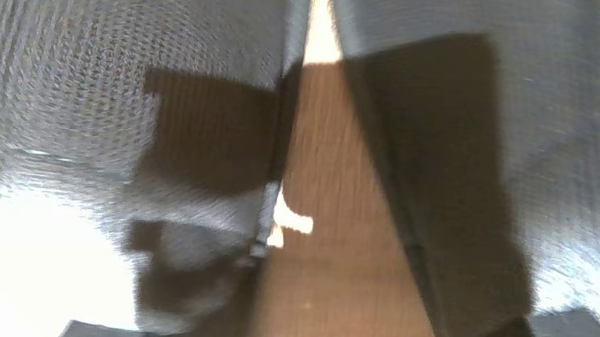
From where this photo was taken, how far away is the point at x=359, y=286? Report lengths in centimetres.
12

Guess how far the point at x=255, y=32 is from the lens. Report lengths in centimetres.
12

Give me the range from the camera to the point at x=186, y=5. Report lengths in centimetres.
11

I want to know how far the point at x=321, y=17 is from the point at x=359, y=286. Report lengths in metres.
0.07

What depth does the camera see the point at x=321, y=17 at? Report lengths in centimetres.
12

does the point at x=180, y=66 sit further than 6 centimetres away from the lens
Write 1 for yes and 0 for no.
1

